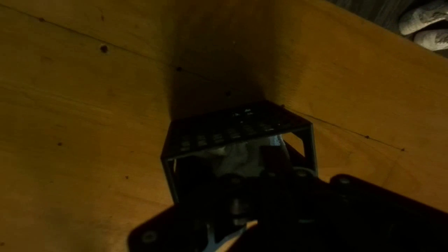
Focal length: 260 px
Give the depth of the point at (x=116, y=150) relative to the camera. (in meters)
Roughly 0.335 m.
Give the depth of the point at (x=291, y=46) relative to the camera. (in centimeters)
Roughly 32.8 cm from the viewpoint.
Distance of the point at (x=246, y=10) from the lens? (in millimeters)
Estimated at 309 mm.
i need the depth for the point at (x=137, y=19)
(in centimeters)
Maybe 29.6 cm.
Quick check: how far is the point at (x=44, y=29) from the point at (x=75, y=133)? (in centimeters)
Straight line: 12.3 cm.
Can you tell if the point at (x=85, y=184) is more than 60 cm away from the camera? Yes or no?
no
